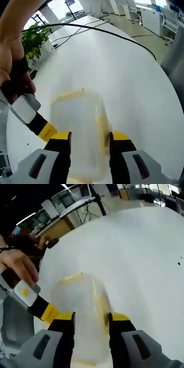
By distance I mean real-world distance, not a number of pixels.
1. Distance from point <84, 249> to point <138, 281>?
approximately 23.4 centimetres
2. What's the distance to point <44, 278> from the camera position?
approximately 34.9 centimetres
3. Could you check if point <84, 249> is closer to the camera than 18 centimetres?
no
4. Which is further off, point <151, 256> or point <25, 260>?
point <151, 256>
